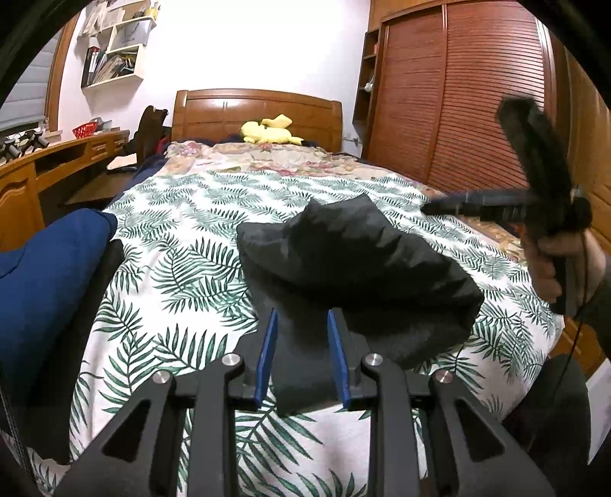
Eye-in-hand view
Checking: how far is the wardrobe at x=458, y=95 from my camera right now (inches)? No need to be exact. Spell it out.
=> Thirty-three inches
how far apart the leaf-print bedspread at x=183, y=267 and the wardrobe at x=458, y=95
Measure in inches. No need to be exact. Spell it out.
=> Fifty-seven inches
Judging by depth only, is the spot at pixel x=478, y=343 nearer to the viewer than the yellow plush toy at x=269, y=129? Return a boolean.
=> True
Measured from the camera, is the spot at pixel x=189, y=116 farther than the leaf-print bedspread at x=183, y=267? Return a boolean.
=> True
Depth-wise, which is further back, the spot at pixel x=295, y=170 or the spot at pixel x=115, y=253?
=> The spot at pixel x=295, y=170
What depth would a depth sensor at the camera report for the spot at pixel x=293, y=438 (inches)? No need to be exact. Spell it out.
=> Five inches
